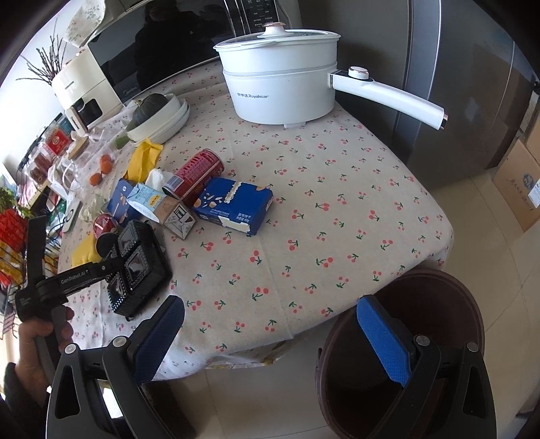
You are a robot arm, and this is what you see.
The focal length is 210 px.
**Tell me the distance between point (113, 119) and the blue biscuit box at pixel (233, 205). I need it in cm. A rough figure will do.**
54 centimetres

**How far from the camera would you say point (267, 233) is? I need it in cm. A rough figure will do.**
24 centimetres

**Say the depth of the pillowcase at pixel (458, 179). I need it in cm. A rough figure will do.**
not in the image

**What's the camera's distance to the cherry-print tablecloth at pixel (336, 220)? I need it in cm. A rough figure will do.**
24 centimetres

